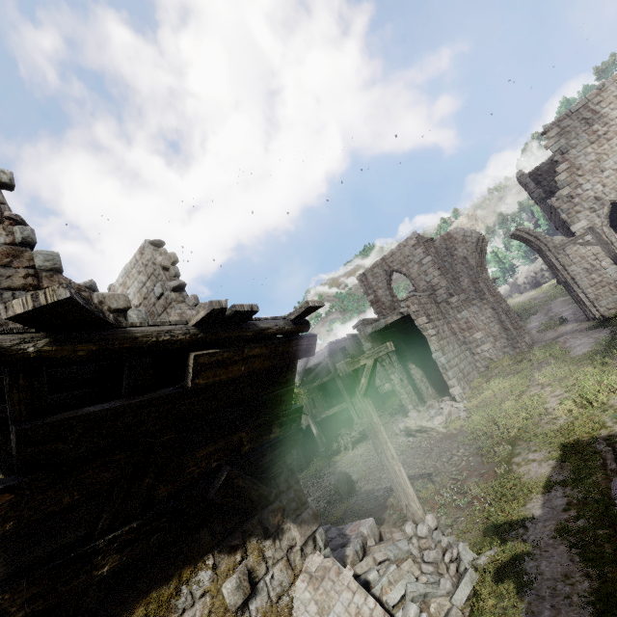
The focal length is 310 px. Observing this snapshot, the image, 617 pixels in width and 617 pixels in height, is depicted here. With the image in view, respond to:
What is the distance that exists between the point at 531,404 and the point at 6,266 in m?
15.1

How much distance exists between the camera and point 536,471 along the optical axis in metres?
7.81

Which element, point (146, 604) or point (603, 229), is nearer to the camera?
point (146, 604)

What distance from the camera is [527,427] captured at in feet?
33.7

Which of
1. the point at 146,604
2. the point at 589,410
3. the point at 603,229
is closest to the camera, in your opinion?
the point at 146,604

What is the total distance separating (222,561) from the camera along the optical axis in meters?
4.70

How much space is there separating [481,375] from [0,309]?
72.1ft

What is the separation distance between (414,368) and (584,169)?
15049 millimetres

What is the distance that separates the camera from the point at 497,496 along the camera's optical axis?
25.6 ft

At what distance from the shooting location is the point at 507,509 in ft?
23.3

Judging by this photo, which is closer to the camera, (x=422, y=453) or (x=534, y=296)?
(x=422, y=453)

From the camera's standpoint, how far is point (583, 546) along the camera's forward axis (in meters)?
5.31

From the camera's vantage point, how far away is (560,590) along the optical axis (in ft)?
15.7

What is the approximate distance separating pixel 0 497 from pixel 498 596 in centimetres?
719

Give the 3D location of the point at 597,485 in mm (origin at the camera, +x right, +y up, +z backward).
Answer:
(6025, -3692, -6438)

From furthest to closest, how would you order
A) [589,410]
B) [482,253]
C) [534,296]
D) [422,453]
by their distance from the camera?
[534,296]
[482,253]
[422,453]
[589,410]

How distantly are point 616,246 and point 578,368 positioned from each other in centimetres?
917

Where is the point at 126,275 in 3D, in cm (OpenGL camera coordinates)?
(-596, 109, -1011)

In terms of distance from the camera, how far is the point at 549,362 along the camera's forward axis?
14.8 metres

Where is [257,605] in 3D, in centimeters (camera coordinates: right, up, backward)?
(-78, -456, -473)

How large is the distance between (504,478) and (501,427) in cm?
340

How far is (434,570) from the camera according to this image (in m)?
5.90
